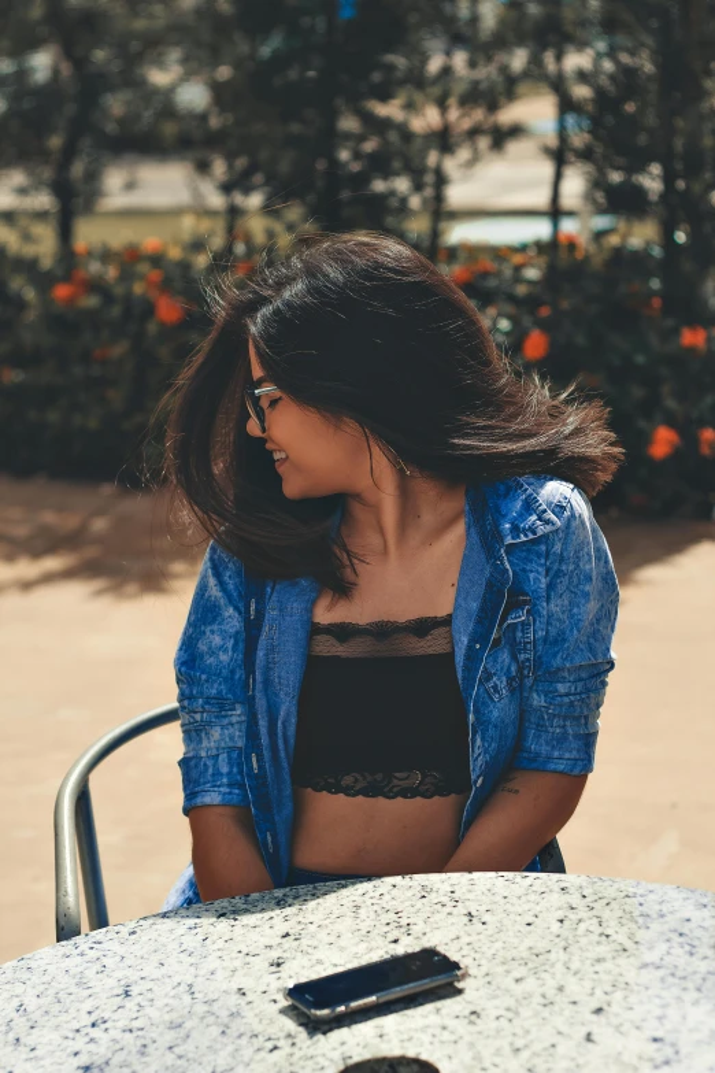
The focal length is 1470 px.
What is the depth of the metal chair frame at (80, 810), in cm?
226.0
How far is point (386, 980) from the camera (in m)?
1.470
